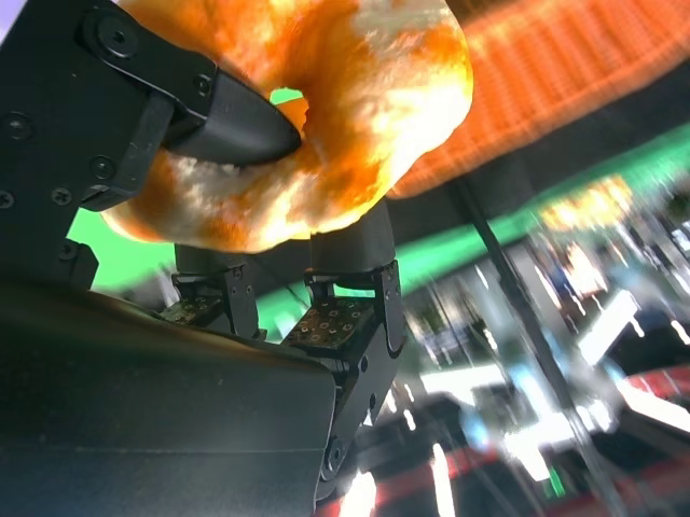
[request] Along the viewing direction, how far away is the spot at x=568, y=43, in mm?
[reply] I'd say 390 mm.
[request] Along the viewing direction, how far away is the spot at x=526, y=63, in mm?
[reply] I'd say 394 mm.
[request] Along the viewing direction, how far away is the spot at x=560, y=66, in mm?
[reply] I'd say 396 mm.
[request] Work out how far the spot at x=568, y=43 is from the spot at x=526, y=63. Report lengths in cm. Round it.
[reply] The distance is about 4 cm.
